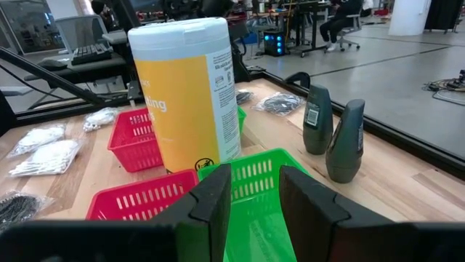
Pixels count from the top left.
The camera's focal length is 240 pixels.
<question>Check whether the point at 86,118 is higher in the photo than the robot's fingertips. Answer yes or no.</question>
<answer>Yes.</answer>
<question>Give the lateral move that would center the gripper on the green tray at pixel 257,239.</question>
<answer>Right 0.015 meters.</answer>
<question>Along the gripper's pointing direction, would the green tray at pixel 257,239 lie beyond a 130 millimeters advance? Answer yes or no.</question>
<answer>No.</answer>
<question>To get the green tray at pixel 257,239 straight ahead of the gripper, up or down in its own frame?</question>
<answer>Down.</answer>
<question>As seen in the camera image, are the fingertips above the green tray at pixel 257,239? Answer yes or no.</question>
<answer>Yes.</answer>
